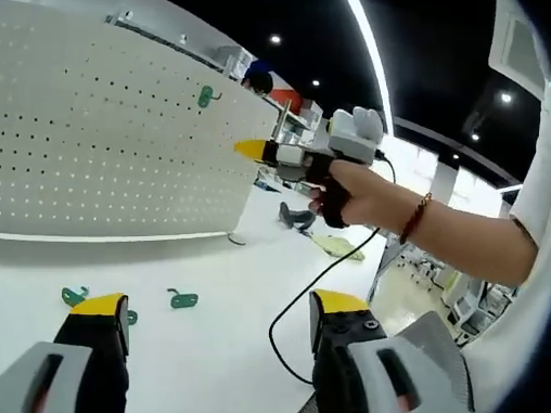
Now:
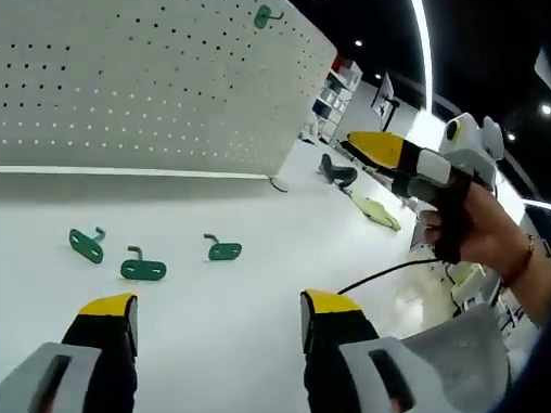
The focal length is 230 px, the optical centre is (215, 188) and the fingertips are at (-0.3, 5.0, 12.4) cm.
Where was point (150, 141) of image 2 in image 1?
[120, 212]
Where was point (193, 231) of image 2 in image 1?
[158, 286]
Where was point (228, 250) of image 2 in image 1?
[186, 300]
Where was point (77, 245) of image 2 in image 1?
[68, 300]
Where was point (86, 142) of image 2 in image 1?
[67, 215]
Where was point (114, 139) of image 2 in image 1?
[91, 211]
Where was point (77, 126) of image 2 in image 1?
[60, 202]
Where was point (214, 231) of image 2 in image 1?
[175, 285]
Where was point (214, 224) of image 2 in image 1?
[175, 279]
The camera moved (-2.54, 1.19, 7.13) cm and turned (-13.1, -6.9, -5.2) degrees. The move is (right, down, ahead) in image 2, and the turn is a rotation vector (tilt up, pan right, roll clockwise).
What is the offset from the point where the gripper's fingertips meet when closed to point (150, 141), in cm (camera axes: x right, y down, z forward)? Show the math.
Same point in image 1: (120, 212)
Lens distortion: too large to triangulate
Depth by eye ≈ 33.8 cm
Right of the camera ≈ -9.9 cm
Down from the camera ≈ -7.2 cm
From the fingertips = (right, down, depth) − fingertips = (-9.9, -7.2, 33.8) − (-0.3, 5.0, 12.4) = (-9.6, -12.2, 21.4) cm
Is that point where the fingertips would close? no
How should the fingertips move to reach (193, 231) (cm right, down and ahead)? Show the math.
Same point in image 1: (158, 286)
Lens distortion: small
Without the rotation = (158, 286) rotated by (13.1, 6.9, 5.2) degrees = (184, 223)
Parallax in x = 184 − 193 = -9 px, too small to triangulate
Depth by eye ≈ 29.9 cm
Right of the camera = (x − centre x) × depth ÷ focal length = (193 − 215) × 29.9 ÷ 230 = -2.9 cm
Down from the camera = (y − centre y) × depth ÷ focal length = (231 − 188) × 29.9 ÷ 230 = 5.6 cm
From the fingertips = (right, down, depth) − fingertips = (-2.9, 5.6, 29.9) − (-0.3, 5.0, 12.4) = (-2.6, 0.6, 17.5) cm
Is that point where the fingertips would close? no
